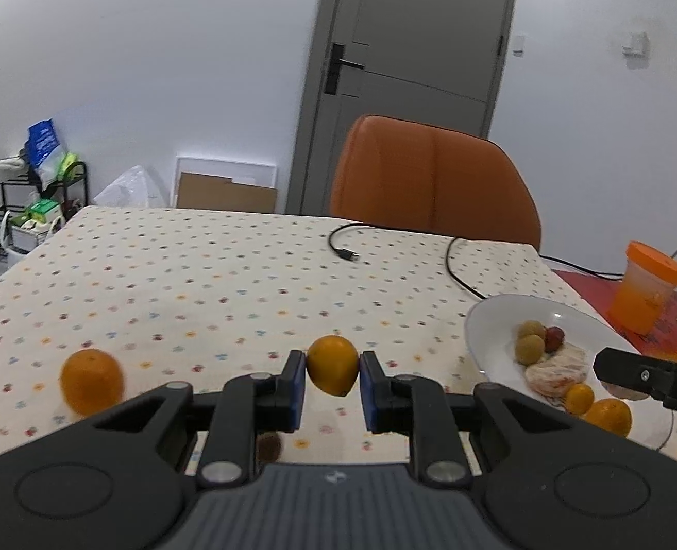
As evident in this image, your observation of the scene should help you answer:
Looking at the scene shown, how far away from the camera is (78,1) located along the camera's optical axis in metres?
1.11

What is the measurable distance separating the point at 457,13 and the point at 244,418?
186.3 centimetres

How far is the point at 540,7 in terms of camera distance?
1169mm

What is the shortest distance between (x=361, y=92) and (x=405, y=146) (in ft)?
3.38

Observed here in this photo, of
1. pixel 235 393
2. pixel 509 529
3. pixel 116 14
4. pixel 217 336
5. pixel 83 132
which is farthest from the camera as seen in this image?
pixel 83 132

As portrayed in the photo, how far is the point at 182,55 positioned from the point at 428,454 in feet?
5.74

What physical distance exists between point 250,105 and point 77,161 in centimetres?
83.6

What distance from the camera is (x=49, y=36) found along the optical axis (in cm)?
115.2

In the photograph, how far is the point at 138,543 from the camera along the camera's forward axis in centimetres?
3.9

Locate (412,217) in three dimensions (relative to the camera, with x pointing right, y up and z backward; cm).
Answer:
(13.5, 10.4, -68.5)

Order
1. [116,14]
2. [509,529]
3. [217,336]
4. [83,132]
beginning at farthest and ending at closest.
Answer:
[83,132] → [116,14] → [217,336] → [509,529]

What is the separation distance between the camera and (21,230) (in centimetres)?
116.9

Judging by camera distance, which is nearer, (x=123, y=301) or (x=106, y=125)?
(x=123, y=301)

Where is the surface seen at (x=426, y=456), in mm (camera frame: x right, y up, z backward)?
(17, -34, -66)

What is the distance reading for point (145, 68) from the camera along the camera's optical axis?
134.4cm

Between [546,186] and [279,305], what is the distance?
1.28 metres

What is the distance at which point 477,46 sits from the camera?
57.41 inches

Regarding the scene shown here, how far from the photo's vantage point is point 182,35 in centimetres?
130.8

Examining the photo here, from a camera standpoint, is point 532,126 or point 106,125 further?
point 106,125

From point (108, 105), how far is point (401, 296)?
1686 millimetres

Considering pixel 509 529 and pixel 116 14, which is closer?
pixel 509 529

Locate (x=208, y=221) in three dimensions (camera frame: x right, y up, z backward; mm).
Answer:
(-168, 68, -473)

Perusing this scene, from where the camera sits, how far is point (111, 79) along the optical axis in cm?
133.2
